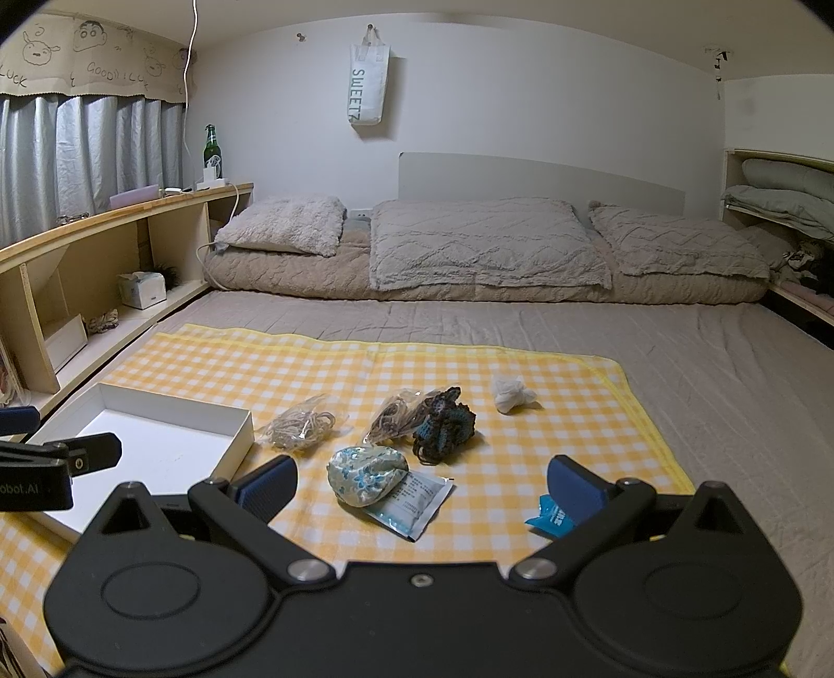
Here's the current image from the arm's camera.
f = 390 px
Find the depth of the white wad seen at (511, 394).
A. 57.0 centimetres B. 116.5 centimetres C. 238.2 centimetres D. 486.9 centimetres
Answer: A. 57.0 centimetres
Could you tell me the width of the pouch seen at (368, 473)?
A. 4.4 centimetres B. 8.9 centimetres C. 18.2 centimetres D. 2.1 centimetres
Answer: B. 8.9 centimetres
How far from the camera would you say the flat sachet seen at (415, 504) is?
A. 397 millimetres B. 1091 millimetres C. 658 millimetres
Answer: A. 397 millimetres
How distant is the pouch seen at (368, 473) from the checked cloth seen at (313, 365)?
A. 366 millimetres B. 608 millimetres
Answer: A. 366 millimetres
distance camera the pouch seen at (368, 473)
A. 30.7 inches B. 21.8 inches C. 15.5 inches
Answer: C. 15.5 inches
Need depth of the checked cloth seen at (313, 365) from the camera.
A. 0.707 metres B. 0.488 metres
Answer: A. 0.707 metres
